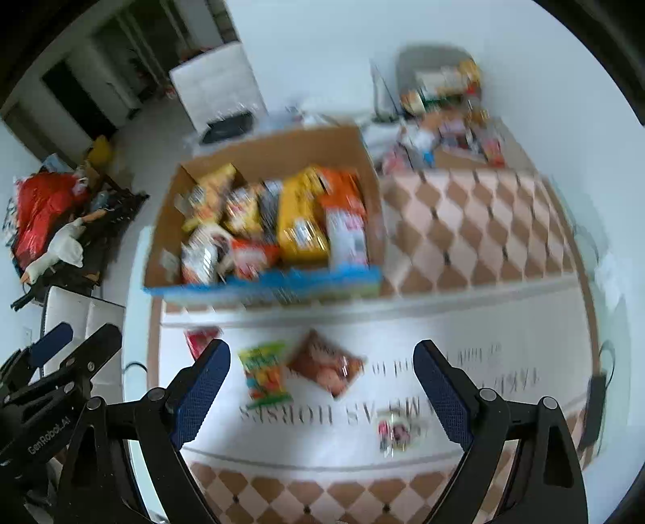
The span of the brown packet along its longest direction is 90 millimetres.
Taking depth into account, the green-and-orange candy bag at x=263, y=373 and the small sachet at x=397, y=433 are 205 millimetres apart.
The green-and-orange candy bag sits 315 millimetres from the camera.
